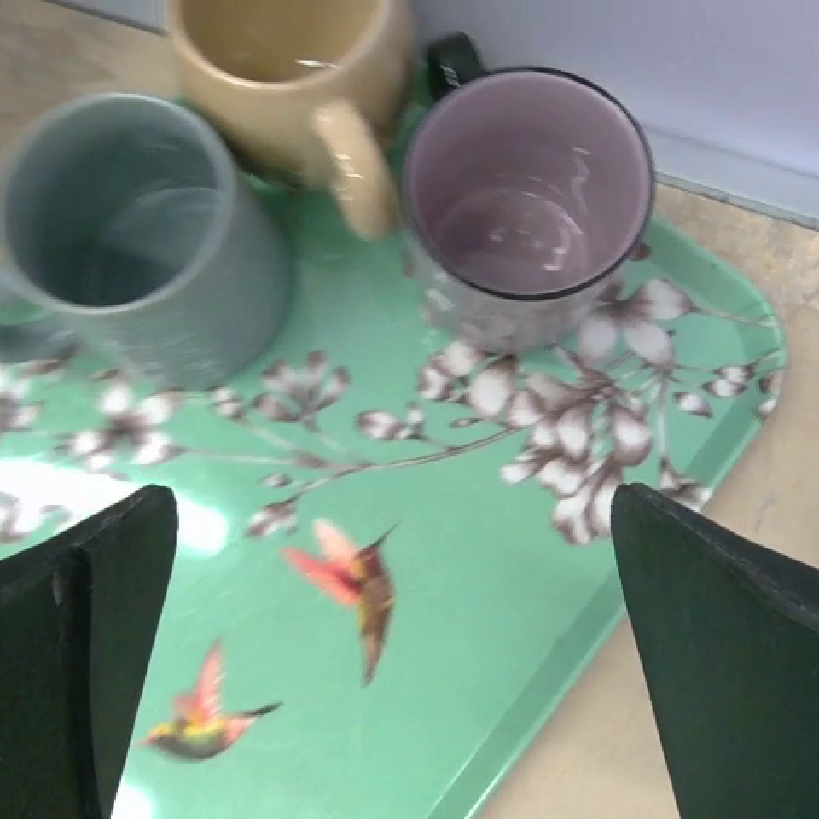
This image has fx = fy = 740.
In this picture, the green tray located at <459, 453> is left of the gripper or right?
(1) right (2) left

1

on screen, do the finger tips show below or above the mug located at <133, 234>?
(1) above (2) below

2

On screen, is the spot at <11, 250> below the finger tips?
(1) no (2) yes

1

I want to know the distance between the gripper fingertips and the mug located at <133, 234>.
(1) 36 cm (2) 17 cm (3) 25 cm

3

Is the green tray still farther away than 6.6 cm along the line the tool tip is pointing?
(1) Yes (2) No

1

